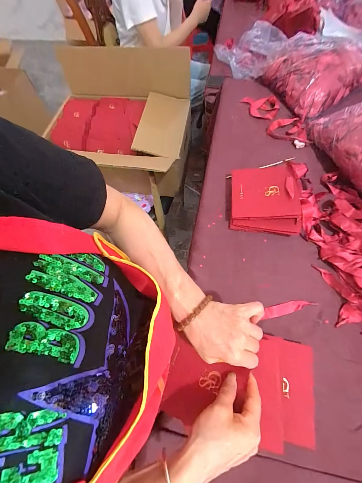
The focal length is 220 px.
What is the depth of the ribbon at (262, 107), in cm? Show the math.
Edge pixels: (241, 102), (277, 100)
Physical size ≈ 11.1 cm
Size in pixels = √((277 - 241)² + (102 - 100)²) = 36 px
Depth = focal length · physical size / size in pixels = 220 · 11.1 / 36 = 67.8 cm
